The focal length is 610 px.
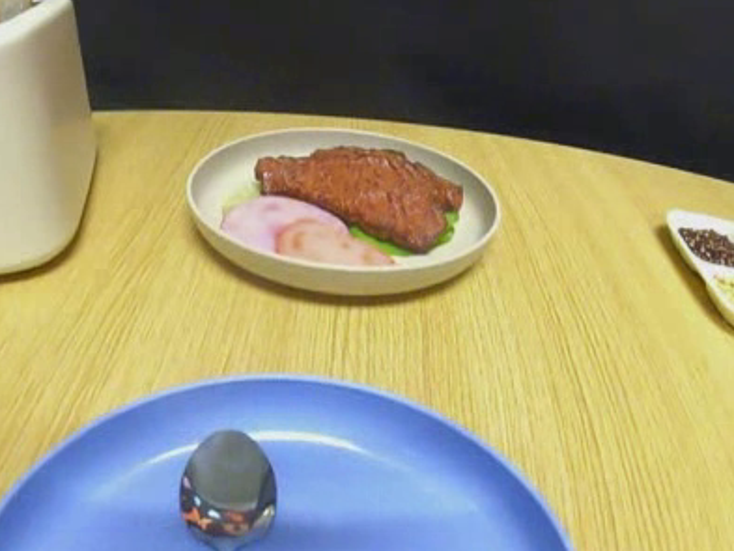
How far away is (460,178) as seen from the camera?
45.0cm

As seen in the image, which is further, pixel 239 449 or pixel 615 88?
pixel 615 88

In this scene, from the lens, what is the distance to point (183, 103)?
0.695 metres

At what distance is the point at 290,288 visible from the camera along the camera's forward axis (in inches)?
13.81

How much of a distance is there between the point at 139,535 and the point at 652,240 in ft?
1.461

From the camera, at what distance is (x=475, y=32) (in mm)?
616

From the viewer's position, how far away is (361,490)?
0.738 ft

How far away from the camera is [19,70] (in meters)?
0.266

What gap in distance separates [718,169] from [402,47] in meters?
0.421

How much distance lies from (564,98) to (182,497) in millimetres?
630

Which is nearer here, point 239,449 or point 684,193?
point 239,449

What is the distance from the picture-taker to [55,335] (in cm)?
29.1

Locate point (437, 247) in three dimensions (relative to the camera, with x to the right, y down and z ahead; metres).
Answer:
(0.047, -0.022, 0.399)

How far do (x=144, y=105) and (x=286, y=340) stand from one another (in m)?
0.531

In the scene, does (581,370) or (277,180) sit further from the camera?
(277,180)

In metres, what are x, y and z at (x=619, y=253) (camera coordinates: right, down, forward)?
(0.191, -0.025, 0.435)

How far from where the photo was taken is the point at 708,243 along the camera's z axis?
17.27 inches

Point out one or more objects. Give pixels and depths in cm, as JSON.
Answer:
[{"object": "blue plate", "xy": [473, 544], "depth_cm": 20.6}]
